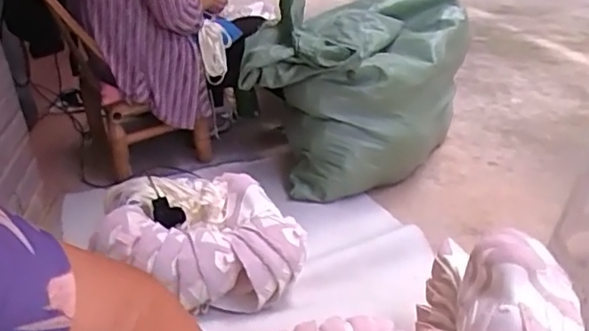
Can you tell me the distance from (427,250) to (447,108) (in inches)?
24.01

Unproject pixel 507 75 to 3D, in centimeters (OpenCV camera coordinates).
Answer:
(86.5, -36.7, 240.5)

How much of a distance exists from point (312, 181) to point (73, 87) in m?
0.891

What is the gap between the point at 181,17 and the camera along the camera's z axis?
142.1 centimetres

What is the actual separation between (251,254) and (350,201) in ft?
1.553

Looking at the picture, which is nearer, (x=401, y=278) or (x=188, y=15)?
(x=401, y=278)

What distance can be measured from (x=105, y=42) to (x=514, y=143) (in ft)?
3.986

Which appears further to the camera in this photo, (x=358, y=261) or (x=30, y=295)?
(x=358, y=261)

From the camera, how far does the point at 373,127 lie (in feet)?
4.585

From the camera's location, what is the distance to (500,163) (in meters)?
1.656

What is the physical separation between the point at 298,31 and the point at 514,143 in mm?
822

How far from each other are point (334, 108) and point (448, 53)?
363mm

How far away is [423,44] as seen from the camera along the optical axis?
1485 mm

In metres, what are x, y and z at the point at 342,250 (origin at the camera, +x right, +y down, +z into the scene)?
(0.105, 0.189, 1.292)

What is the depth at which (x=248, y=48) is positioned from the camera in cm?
140.2

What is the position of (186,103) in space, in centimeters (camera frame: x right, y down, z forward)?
(-28.5, -16.3, 151.1)

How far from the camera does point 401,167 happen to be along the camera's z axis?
1.394m

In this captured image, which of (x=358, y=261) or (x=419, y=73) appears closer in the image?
(x=358, y=261)

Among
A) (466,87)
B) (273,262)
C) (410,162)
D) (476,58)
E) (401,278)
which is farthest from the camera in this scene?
(476,58)

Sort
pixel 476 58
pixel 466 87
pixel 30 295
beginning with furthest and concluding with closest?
pixel 476 58, pixel 466 87, pixel 30 295

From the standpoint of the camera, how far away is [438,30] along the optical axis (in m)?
1.533

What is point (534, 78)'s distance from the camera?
233.0 cm

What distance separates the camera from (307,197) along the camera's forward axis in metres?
1.477
